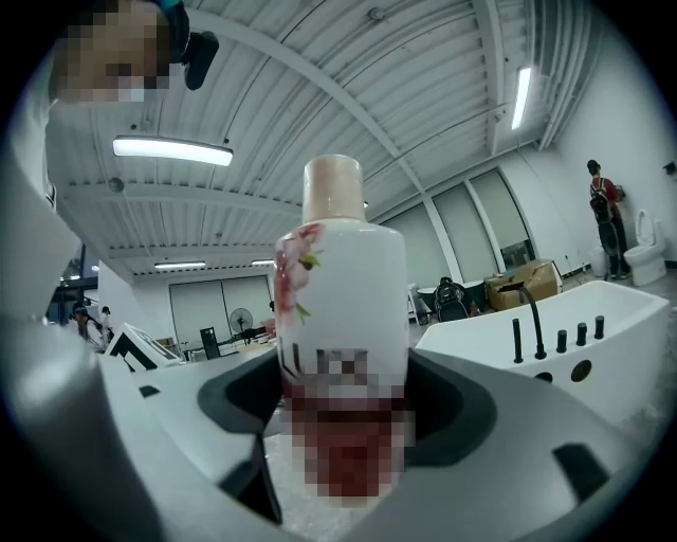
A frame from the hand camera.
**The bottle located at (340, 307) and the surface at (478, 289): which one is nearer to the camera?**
bottle located at (340, 307)

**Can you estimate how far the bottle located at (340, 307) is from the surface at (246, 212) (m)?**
3.47

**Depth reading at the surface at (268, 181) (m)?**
2.23

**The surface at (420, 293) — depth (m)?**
3.13

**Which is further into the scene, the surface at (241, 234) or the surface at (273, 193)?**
surface at (241, 234)

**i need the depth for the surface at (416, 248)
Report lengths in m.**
3.87

